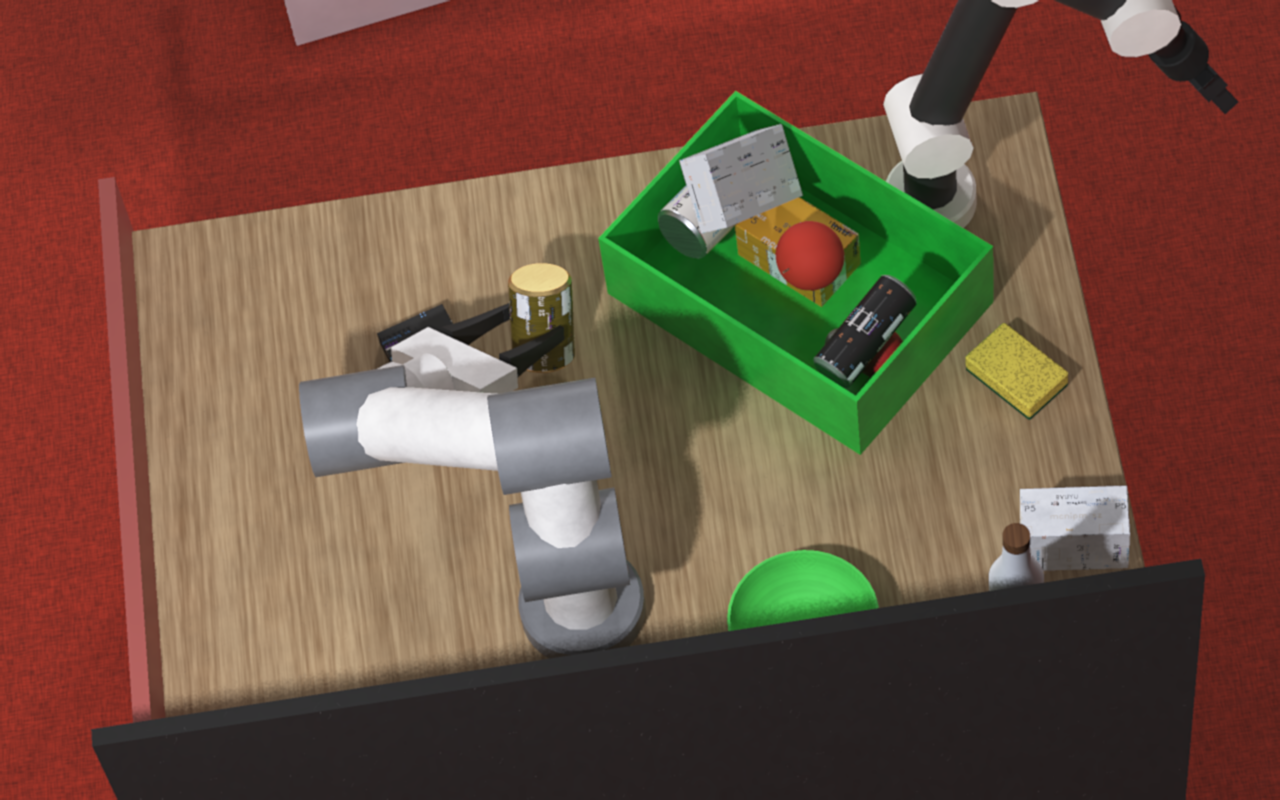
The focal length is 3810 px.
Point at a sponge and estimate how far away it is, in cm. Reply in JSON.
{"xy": [1016, 371], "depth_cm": 442.3}
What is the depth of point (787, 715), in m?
4.041
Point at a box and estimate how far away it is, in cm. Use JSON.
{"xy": [741, 178], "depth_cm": 440.9}
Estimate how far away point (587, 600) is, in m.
4.235
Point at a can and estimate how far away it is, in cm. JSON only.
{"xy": [542, 311], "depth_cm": 440.6}
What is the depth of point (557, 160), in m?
5.450
